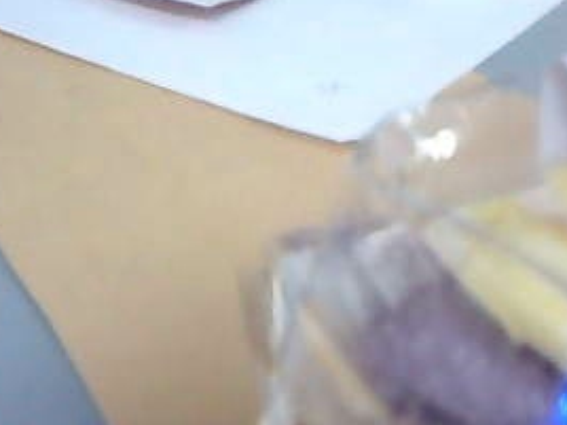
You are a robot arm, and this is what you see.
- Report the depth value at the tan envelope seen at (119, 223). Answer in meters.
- 0.216 m
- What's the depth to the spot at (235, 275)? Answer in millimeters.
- 202 mm
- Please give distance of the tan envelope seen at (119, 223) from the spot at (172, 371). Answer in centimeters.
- 4.8 cm
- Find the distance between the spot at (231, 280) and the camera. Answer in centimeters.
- 20.1 cm
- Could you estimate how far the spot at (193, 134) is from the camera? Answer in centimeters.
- 24.6 cm
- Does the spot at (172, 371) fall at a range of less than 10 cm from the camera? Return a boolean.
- false
